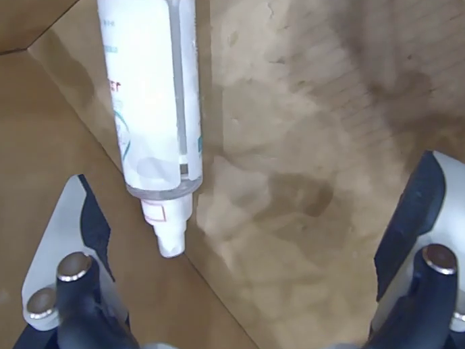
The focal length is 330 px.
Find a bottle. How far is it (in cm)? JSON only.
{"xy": [147, 19], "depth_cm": 12.7}
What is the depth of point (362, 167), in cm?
17.4
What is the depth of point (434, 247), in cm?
7.6
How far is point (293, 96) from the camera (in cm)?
16.5
